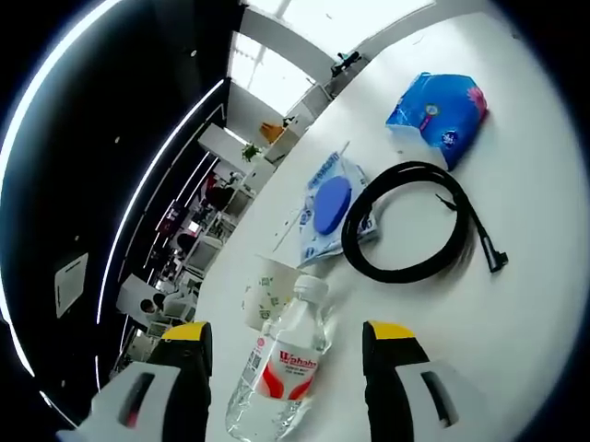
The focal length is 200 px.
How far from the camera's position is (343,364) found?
13.9cm

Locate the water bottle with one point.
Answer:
(277, 368)

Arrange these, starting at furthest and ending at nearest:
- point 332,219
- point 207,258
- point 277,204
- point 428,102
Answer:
point 207,258, point 277,204, point 332,219, point 428,102

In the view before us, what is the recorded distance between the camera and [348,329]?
15.9 centimetres

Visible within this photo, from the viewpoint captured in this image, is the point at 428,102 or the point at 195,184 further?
the point at 195,184

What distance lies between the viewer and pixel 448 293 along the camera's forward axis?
0.10m

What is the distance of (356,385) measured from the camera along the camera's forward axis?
0.12m

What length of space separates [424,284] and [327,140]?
52.2 centimetres

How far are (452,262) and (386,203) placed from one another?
11.1cm

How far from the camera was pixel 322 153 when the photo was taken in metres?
0.51

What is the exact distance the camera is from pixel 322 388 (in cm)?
13.6

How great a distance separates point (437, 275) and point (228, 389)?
0.34m

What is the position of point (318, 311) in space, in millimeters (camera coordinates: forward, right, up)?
(175, 26, -74)

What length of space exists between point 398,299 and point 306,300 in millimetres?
82

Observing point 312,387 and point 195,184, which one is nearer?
point 312,387

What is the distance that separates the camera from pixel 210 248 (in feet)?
10.24

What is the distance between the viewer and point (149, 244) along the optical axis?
4.36m

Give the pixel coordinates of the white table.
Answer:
[544, 305]

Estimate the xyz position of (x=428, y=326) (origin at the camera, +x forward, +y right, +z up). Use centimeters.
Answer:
(10.2, 9.6, -6.5)
